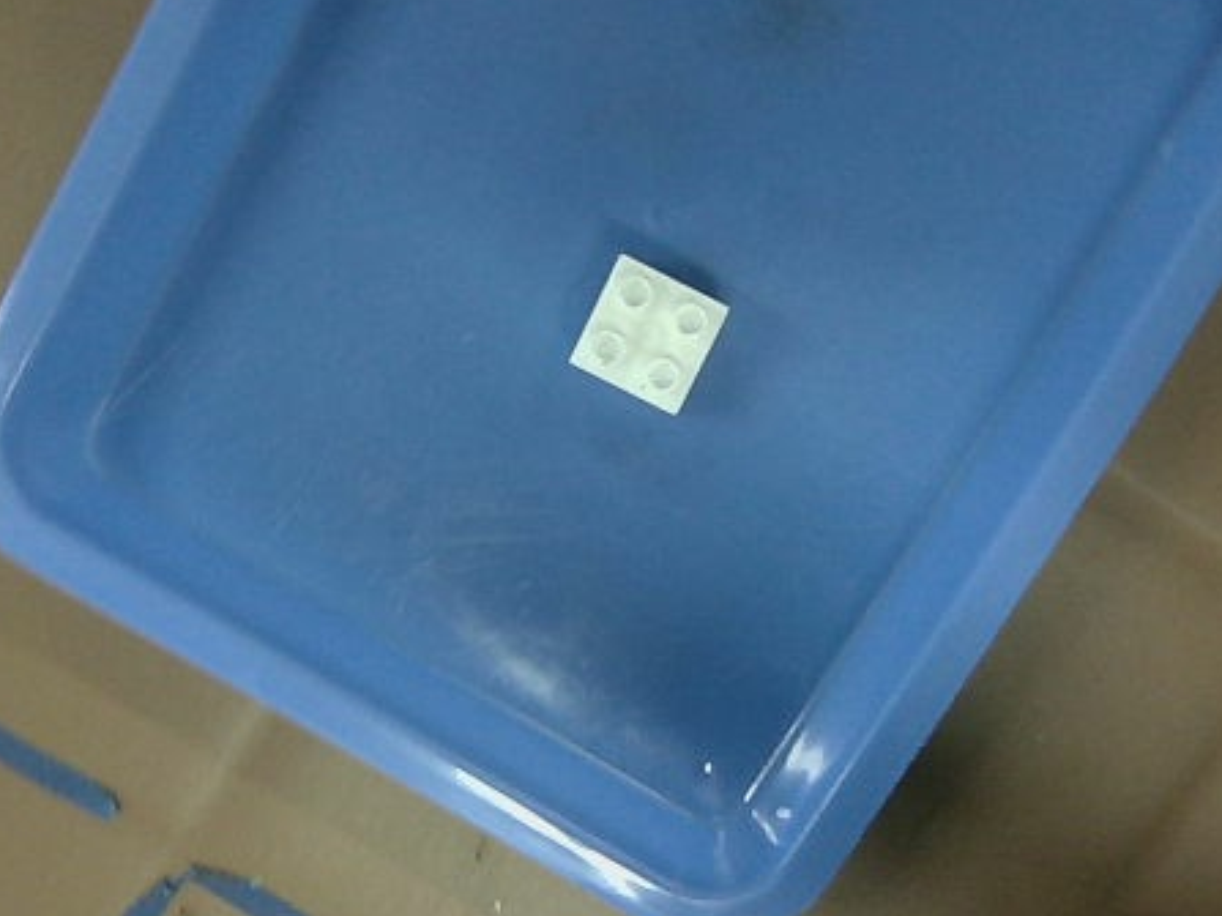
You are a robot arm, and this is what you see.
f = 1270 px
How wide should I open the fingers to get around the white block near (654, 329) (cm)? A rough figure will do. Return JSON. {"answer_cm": 3}
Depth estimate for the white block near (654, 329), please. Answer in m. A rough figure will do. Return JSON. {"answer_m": 0.33}
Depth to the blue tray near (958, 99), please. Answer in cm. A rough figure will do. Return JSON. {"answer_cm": 34}
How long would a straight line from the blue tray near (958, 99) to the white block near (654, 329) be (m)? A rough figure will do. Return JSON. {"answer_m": 0.10}
